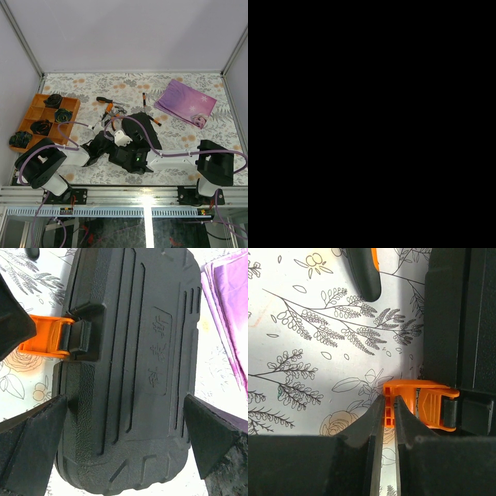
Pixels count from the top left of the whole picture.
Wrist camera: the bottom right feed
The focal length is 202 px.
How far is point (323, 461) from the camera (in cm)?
3.1
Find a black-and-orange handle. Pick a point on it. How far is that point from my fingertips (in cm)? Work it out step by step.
Where the fingertips would meet: at (387, 399), depth ≈ 14.9 cm
Black-and-orange handle: at (364, 271), depth ≈ 10.9 cm
Ahead = object depth - fingertip depth = 10.9 - 14.9 = -4.0 cm
Right of the fingertips ≈ -1.1 cm
Down from the fingertips ≈ -7.5 cm
Distance = √(ahead² + right² + down²) = √((-4.0)² + (-1.1)² + (-7.5)²) = 8.6 cm
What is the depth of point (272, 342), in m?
0.097
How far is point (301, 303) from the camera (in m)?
0.102
